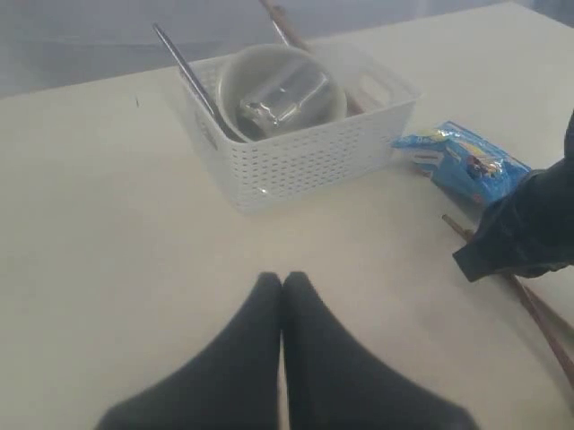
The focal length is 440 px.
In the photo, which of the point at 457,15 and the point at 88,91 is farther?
the point at 457,15

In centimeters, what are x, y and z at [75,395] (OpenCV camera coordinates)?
(-14.0, 13.4, 29.7)

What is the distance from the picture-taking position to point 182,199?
44.5cm

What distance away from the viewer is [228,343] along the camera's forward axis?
79mm

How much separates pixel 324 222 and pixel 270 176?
74 millimetres

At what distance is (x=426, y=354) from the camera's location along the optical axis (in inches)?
13.25

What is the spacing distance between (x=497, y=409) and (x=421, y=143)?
25.6 centimetres

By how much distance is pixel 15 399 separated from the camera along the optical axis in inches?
11.51

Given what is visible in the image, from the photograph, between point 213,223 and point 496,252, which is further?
point 213,223

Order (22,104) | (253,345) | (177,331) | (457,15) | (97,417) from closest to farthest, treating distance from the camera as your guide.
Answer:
(253,345), (97,417), (177,331), (22,104), (457,15)

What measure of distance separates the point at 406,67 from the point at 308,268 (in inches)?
17.38

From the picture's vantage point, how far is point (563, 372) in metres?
0.333

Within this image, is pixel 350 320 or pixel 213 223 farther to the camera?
pixel 213 223

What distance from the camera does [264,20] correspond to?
0.944 meters

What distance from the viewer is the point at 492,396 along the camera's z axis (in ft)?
1.040

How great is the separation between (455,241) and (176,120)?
352 millimetres

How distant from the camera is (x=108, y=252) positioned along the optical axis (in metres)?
0.389

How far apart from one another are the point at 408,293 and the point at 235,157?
0.611 feet

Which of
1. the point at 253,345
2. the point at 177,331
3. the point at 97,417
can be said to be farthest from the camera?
the point at 177,331

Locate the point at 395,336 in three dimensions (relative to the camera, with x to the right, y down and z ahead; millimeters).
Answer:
(85, 110, 346)

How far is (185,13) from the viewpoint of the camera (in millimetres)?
859

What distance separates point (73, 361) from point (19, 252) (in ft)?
0.409

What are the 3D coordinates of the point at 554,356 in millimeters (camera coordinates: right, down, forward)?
(206, 124, 342)
